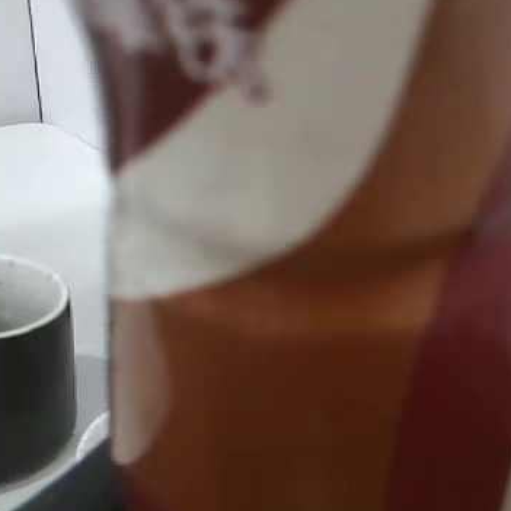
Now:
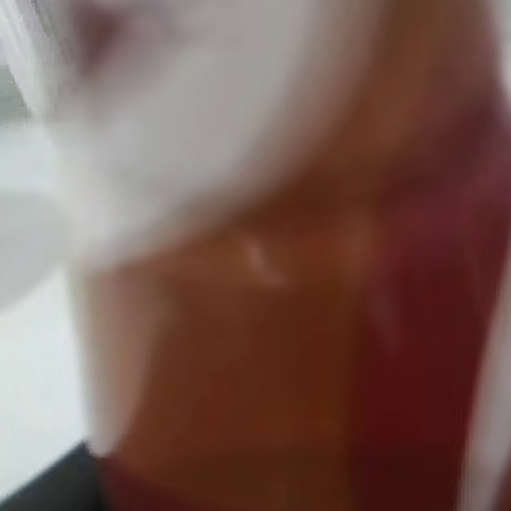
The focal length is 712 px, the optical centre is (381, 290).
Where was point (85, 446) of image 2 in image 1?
on the gripper
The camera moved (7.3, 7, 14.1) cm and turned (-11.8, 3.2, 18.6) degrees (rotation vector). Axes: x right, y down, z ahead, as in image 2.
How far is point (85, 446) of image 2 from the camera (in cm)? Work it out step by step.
Same point in image 1: it moves with the camera, so can't triangulate
Estimated depth: about 9.8 cm
